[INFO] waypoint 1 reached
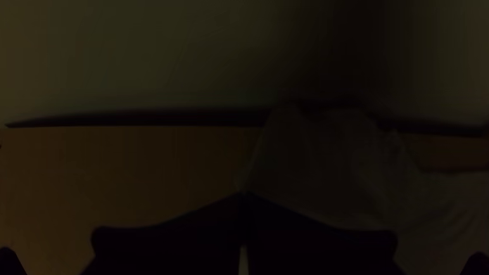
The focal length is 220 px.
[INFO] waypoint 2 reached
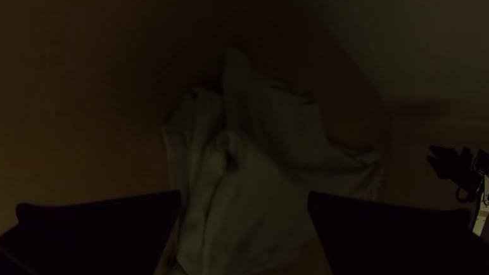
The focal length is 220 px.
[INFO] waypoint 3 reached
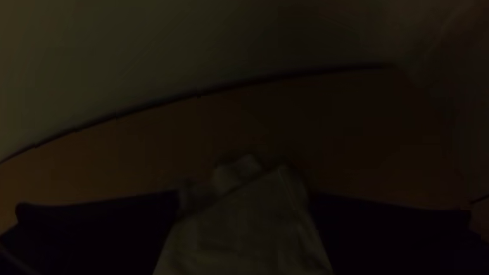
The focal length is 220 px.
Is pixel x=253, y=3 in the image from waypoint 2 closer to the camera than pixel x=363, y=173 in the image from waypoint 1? no
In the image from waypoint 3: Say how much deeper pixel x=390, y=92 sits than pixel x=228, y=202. 0.267 m
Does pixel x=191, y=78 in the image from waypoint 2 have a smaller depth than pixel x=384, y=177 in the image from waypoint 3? yes
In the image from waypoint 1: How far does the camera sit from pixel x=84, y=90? 0.179 m
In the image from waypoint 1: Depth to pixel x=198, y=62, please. 0.173 m
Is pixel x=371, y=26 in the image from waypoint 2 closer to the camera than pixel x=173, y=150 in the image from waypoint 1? no
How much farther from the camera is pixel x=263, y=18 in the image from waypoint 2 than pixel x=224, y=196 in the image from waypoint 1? 0.083 m
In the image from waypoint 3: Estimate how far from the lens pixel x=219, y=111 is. 0.417 m
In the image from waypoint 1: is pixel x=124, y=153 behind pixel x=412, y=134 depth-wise no
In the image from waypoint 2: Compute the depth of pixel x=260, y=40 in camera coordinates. 0.261 m
